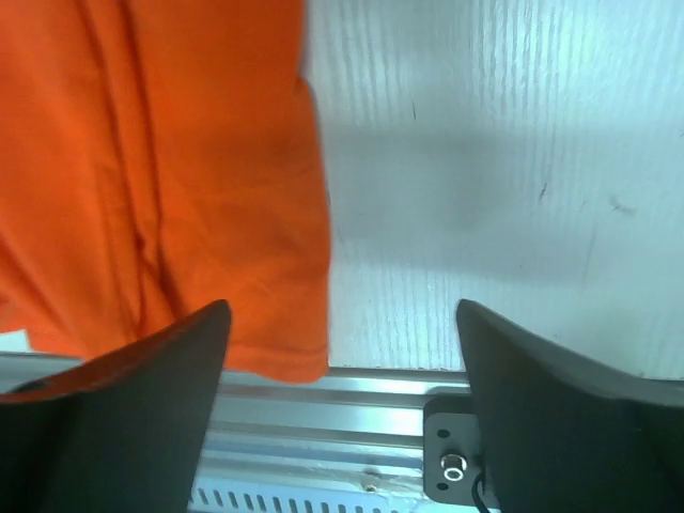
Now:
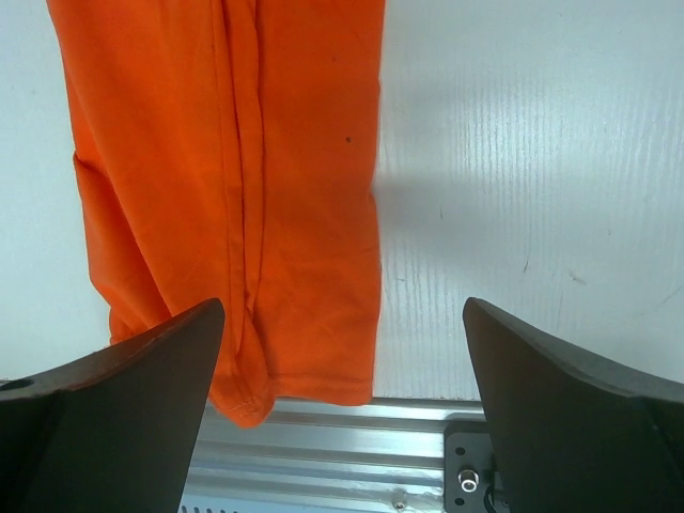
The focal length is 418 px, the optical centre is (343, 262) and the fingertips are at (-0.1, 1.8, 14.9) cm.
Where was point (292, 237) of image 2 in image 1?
[194, 157]
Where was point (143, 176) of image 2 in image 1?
out of view
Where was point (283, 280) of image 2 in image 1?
[191, 219]
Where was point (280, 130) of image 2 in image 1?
out of view
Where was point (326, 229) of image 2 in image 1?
[241, 142]
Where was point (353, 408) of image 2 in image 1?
[304, 384]
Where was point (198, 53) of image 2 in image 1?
out of view
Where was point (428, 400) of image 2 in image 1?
[402, 370]
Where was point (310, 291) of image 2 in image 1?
[230, 233]
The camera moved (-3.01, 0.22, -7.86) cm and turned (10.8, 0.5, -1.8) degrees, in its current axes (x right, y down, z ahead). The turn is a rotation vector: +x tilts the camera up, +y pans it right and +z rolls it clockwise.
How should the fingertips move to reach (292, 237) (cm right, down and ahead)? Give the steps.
In image 1: (194, 157)
Lens distortion: small
With the camera's turn undone = (194, 157) rotated by (-10.8, -0.5, 1.8) degrees = (196, 233)
Shift in x = 196 - 292 = -96 px
Pixels from centre = 196 - 343 = -147 px
Depth = (focal length * move right - pixels from centre * move ahead) / shift = (418 * (-3.01) - (-147) * (-7.86)) / (-96) = (-1258.18 - 1155.42) / (-96) = -2413.6 / (-96) = 25.1 cm
Right of the camera = (x - centre x) * depth / focal length = (292 - 343) * 25.1 / 418 = -3.1 cm
Down from the camera = (y - centre y) * depth / focal length = (237 - 262) * 25.1 / 418 = -1.5 cm
Offset = (right, down, depth) - fingertips = (-3.1, -1.5, 25.1) - (-0.1, 1.8, 14.9) = (-3.0, -3.3, 10.2) cm
Would the fingertips close on that exact spot? no
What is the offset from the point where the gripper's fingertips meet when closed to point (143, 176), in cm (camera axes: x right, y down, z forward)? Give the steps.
In image 1: out of view, so can't triangulate
Depth ≈ 23.9 cm
Right of the camera = (x - centre x) * depth / focal length = (143 - 343) * 23.9 / 418 = -11.4 cm
Down from the camera = (y - centre y) * depth / focal length = (176 - 262) * 23.9 / 418 = -4.9 cm
Offset = (right, down, depth) - fingertips = (-11.4, -4.9, 23.9) - (-0.1, 1.8, 14.9) = (-11.3, -6.7, 9.0) cm
Would the fingertips close on that exact spot? no
